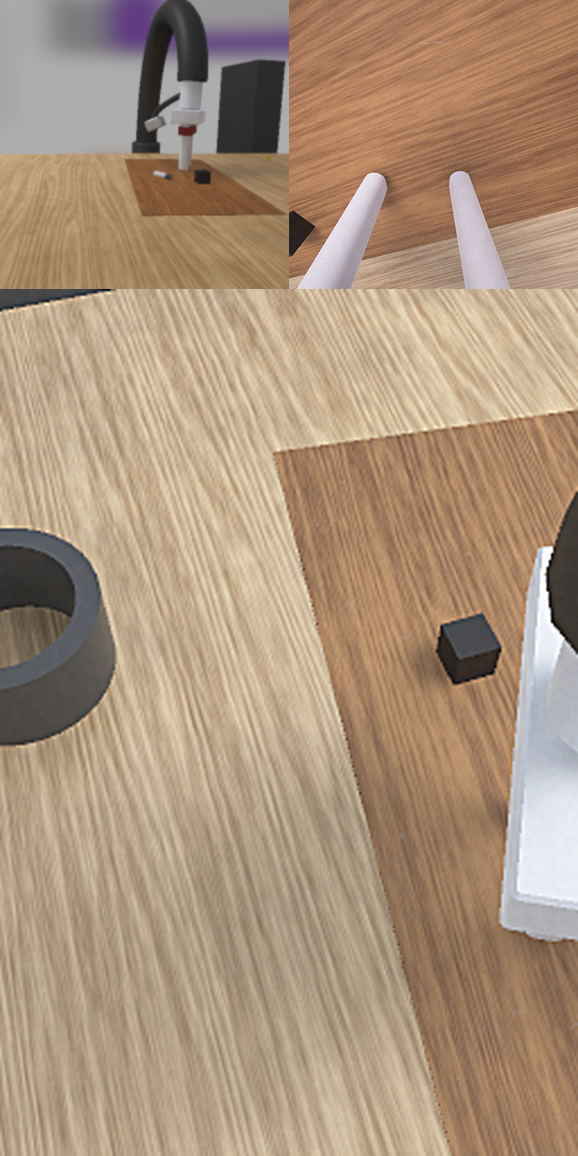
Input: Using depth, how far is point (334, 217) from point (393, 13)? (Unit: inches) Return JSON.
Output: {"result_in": 5.9}
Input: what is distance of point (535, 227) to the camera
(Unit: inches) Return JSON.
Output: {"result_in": 5.1}
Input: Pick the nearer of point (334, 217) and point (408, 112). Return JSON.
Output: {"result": "point (408, 112)"}
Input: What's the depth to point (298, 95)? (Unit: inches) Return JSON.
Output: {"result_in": 3.1}
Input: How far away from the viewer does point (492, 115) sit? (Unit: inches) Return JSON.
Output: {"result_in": 3.4}
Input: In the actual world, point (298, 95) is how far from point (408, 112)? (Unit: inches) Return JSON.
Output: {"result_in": 2.4}
